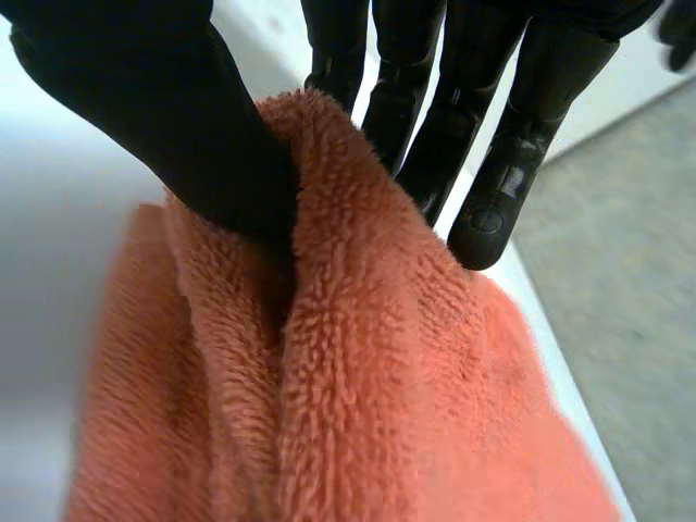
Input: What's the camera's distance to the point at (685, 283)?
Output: 57.0 cm
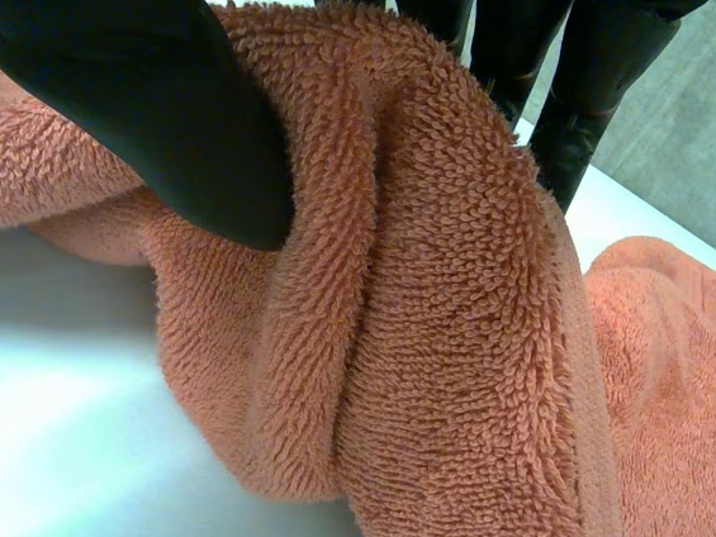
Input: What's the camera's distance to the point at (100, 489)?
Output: 14.6 cm
